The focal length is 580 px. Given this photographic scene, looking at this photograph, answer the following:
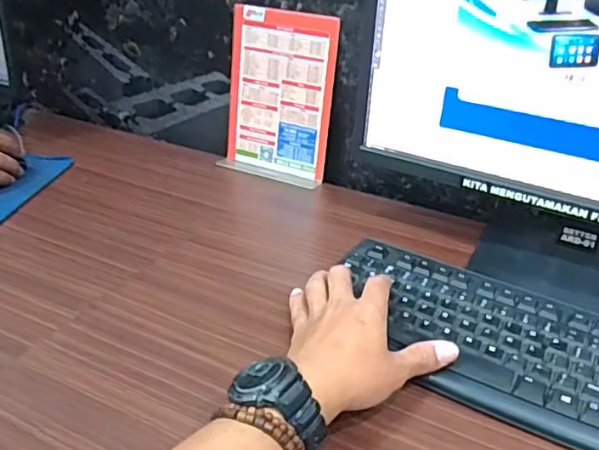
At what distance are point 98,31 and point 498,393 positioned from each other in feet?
2.552

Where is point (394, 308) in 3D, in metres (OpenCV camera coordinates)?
(0.085, 0.073, 0.510)

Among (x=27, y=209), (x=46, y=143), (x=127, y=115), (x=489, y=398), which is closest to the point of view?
(x=489, y=398)

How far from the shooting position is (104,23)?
2.897 ft

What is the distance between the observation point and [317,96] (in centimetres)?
74.5

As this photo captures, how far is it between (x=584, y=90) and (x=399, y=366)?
0.983ft

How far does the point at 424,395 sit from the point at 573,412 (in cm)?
10.6

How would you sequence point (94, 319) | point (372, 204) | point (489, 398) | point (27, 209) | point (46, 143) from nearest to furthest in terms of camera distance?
point (489, 398), point (94, 319), point (27, 209), point (372, 204), point (46, 143)

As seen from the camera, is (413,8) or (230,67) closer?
(413,8)

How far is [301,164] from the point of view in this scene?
0.788 meters

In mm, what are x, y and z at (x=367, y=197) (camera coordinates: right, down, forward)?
(93, -37, 769)

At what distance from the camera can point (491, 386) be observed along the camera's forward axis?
435 millimetres

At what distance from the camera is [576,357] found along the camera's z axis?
45.6 centimetres

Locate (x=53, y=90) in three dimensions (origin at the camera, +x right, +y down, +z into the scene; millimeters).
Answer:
(-418, -231, 1005)

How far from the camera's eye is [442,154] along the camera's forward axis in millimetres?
597

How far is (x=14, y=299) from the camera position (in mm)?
521

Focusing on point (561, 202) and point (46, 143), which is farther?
point (46, 143)

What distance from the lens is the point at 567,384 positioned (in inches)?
16.93

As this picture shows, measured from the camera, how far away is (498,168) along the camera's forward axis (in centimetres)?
57.5

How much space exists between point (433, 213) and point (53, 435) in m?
0.508

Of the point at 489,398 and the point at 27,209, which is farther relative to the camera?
the point at 27,209

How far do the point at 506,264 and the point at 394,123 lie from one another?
18.7 cm

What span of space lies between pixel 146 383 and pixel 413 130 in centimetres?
35.9
